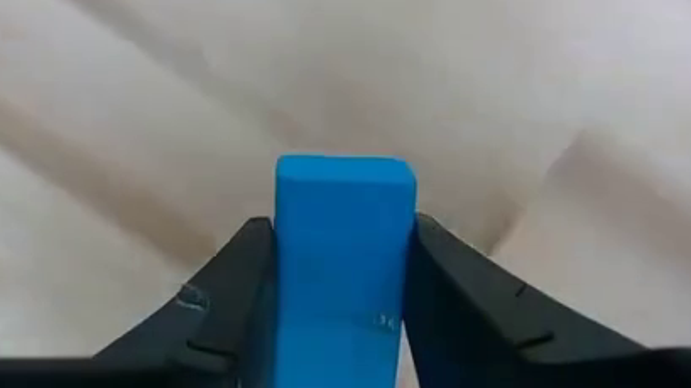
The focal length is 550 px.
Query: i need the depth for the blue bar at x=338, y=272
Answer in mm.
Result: Approximately 92 millimeters.
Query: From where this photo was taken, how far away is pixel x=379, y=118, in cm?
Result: Looks like 14.1 centimeters.
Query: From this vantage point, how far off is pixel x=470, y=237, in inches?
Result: Its depth is about 5.8 inches.
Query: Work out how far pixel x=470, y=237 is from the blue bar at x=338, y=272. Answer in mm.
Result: Just about 64 millimeters.
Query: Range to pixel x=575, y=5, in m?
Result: Approximately 0.139 meters.
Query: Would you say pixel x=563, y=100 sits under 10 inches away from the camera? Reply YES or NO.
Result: YES.
